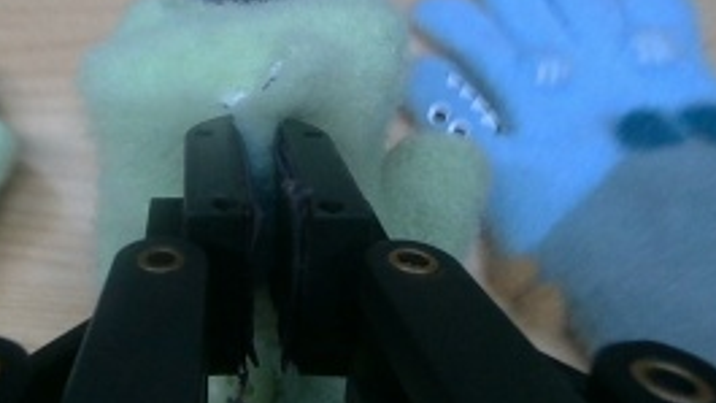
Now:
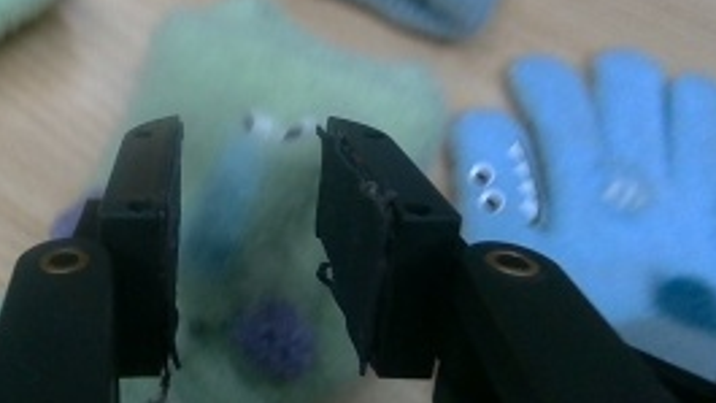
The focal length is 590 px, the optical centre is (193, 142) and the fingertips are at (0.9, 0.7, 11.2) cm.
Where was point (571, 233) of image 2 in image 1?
[530, 126]
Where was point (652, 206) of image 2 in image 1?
[575, 70]
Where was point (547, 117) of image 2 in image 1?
[461, 42]
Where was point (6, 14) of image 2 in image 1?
out of view
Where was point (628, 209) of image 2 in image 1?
[560, 82]
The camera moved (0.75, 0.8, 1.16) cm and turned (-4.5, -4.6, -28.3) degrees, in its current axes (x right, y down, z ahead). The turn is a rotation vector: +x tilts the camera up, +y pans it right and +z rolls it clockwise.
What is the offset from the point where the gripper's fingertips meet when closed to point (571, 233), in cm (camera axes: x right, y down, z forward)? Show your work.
Same point in image 1: (530, 126)
Lens distortion: small
With the camera's turn undone = (530, 126) rotated by (4.5, 4.6, 28.3) degrees = (568, 260)
Disparity in y = 260 - 233 = 27 px
Pixels from centre = 260 - 142 = 118 px
Depth = (focal length * move down - pixels from centre * move ahead) / disparity = (590 * 0.8 - 118 * 1.16) / 27 = (472 - 136.88) / 27 = 335.12 / 27 = 12.4 cm
Right of the camera = (x - centre x) * depth / focal length = (571 - 193) * 12.4 / 590 = 7.9 cm
Down from the camera = (y - centre y) * depth / focal length = (233 - 142) * 12.4 / 590 = 1.9 cm
From the fingertips = (right, down, depth) - fingertips = (7.9, 1.9, 12.4) - (0.9, 0.7, 11.2) = (7.0, 1.2, 1.2) cm
Between the fingers? no
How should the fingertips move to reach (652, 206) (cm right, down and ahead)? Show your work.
Same point in image 1: (575, 70)
Lens distortion: small
With the camera's turn undone = (575, 70) rotated by (4.5, 4.6, 28.3) degrees = (643, 233)
Disparity in y = 233 - 206 = 27 px
Pixels from centre = 233 - 142 = 91 px
Depth = (focal length * move down - pixels from centre * move ahead) / disparity = (590 * 0.8 - 91 * 1.16) / 27 = (472 - 105.56) / 27 = 366.44 / 27 = 13.6 cm
Right of the camera = (x - centre x) * depth / focal length = (652 - 193) * 13.6 / 590 = 10.6 cm
Down from the camera = (y - centre y) * depth / focal length = (206 - 142) * 13.6 / 590 = 1.5 cm
From the fingertips = (right, down, depth) - fingertips = (10.6, 1.5, 13.6) - (0.9, 0.7, 11.2) = (9.7, 0.8, 2.4) cm
Between the fingers? no
